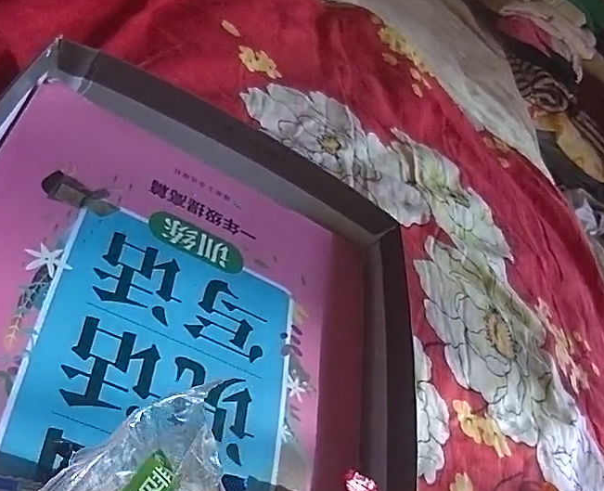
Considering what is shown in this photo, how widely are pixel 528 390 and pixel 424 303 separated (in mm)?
112

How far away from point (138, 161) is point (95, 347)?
0.110 metres

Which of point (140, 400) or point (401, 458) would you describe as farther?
point (401, 458)

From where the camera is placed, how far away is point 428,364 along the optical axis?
0.338 meters

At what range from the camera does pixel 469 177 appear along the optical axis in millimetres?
578

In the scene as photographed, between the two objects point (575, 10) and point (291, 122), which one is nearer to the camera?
point (291, 122)

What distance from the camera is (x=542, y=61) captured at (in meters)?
1.543

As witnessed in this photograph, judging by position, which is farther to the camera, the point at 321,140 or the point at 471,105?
the point at 471,105

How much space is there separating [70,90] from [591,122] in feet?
5.739

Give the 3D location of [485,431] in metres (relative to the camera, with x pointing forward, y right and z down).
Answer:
(0.333, 0.118, 0.107)

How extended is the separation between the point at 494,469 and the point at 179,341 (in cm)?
21.0

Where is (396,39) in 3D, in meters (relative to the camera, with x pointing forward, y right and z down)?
(0.654, 0.120, -0.250)

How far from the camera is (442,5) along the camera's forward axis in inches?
50.23

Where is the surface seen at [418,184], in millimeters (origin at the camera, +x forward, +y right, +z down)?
(479, 99, -55)

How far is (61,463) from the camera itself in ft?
0.571

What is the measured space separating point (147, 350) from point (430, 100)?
49.5cm

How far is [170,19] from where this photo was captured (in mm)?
392

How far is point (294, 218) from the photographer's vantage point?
33.1 cm

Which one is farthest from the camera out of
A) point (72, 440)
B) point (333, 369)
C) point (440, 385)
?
point (440, 385)

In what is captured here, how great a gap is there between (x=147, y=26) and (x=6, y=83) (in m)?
0.145

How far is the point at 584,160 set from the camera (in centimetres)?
166.3

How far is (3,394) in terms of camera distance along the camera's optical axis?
0.175m

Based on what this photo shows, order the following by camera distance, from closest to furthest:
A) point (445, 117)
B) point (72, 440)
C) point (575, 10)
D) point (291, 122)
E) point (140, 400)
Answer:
point (72, 440), point (140, 400), point (291, 122), point (445, 117), point (575, 10)
